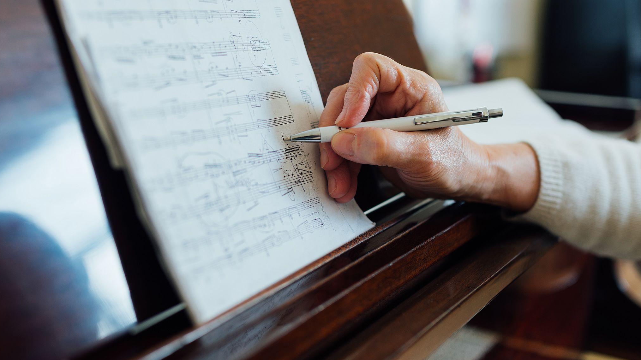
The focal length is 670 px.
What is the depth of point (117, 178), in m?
0.32
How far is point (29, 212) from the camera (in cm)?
28.9
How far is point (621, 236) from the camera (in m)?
0.46
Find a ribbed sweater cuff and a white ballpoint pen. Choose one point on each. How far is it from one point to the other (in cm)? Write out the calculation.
Ribbed sweater cuff: at (548, 183), depth: about 43.6 cm
White ballpoint pen: at (406, 123), depth: about 35.5 cm
Difference in the image plane: about 10.3 cm
Depth difference = 43.6 - 35.5 = 8.1 cm
Total distance = sqrt(difference in the image plane^2 + depth difference^2) = sqrt(10.3^2 + 8.1^2) = 13.1 cm
